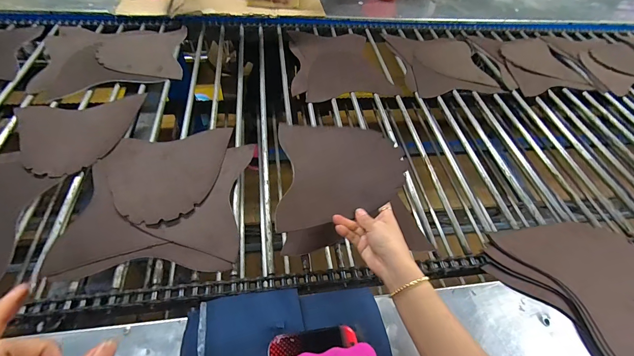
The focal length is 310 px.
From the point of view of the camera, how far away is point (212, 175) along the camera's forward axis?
23.70 inches

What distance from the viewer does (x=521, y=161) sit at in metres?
0.699

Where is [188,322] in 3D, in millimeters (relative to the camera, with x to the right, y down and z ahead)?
(-173, 194, 418)

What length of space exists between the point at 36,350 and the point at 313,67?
0.779 metres

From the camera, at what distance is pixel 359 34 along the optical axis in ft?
3.288

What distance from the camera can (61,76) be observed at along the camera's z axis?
0.750 m

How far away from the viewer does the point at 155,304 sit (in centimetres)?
45.7

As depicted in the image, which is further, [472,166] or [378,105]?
[378,105]

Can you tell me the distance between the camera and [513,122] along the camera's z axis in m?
0.769

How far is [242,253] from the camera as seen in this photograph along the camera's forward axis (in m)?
0.836

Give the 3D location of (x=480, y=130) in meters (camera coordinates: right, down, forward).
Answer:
(0.392, -0.113, 0.749)

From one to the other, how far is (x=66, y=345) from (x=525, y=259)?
0.676 meters

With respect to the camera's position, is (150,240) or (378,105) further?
(378,105)

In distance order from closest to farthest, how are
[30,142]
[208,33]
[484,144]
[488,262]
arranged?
[488,262]
[30,142]
[484,144]
[208,33]

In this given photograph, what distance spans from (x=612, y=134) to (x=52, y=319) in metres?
1.207

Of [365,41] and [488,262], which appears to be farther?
[365,41]

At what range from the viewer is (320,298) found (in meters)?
0.452

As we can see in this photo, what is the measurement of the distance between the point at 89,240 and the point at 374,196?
45.0 cm

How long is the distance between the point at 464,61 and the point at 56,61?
110.4 cm

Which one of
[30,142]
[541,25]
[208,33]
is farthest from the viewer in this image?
[541,25]

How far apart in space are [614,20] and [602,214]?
104.5cm

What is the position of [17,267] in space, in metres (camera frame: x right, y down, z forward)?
(-0.454, 0.136, 0.473)

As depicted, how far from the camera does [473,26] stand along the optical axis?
1079 millimetres
